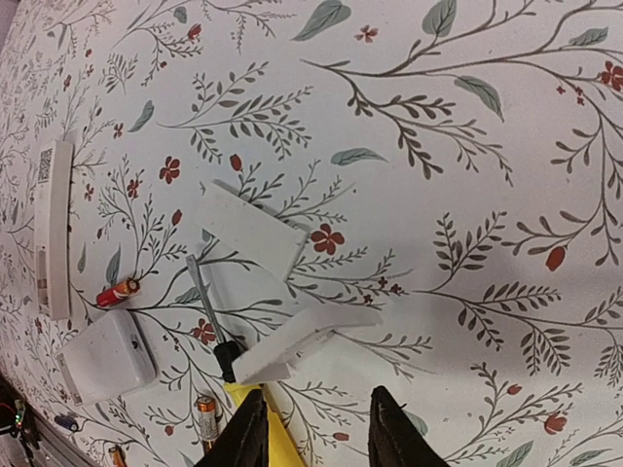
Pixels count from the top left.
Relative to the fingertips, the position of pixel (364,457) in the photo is lower.
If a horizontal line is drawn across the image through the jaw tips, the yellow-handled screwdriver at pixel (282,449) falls below it.
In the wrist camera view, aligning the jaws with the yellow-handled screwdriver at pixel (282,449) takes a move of 1.7 cm to the left and 7.3 cm down.
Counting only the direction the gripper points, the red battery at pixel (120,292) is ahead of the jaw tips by 8.9 cm.
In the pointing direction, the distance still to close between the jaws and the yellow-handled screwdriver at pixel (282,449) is 2.0 cm.
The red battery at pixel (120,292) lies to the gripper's left.
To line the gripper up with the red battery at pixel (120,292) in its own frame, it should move 12.4 cm to the left and 2.6 cm down.
